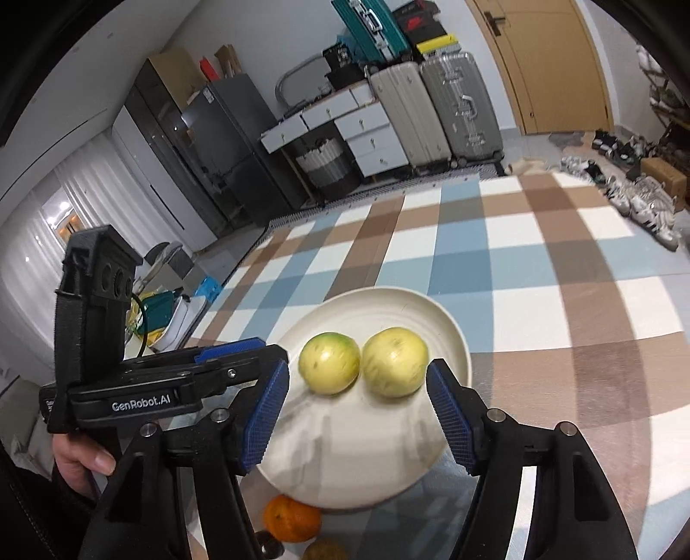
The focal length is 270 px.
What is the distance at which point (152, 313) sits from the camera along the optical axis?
29.15 inches

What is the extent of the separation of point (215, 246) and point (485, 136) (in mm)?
3373

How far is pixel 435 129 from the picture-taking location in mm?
1418

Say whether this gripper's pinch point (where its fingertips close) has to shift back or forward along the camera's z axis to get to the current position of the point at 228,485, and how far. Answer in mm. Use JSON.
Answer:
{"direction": "back", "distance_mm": 81}

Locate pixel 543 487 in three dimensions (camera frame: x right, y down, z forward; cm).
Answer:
(5.8, 6.0, 5.1)

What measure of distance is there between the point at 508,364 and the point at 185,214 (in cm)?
388.6

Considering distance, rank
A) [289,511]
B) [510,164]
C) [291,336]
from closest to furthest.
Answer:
[289,511]
[291,336]
[510,164]

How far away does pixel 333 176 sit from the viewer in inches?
76.21

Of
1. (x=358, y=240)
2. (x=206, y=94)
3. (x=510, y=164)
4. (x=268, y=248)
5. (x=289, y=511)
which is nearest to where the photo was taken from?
(x=289, y=511)

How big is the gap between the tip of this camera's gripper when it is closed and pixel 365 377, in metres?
0.055

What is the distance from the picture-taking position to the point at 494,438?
6.5cm

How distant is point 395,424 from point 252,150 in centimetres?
237.3

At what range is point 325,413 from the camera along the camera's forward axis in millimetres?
209

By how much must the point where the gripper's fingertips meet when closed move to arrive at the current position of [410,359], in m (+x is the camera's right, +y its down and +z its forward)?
(0.033, 0.004, 0.039)

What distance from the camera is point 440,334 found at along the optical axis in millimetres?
202

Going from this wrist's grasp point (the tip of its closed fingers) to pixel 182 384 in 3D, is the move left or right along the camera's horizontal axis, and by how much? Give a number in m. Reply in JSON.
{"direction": "left", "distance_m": 0.085}

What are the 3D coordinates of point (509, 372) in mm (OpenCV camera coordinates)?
(111, 55, 166)

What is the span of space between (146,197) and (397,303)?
423.2cm

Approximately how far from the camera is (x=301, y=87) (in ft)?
5.783

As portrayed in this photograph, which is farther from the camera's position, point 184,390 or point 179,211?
point 179,211

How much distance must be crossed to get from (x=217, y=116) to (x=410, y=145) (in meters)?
1.654

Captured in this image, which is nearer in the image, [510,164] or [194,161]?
[510,164]

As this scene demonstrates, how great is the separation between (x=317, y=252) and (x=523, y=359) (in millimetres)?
352

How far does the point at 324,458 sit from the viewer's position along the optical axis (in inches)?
7.00

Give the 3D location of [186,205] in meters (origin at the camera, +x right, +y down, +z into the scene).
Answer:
(-2.247, -1.226, 2.801)

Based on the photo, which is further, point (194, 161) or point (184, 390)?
point (194, 161)

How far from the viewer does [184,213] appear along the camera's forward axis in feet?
9.569
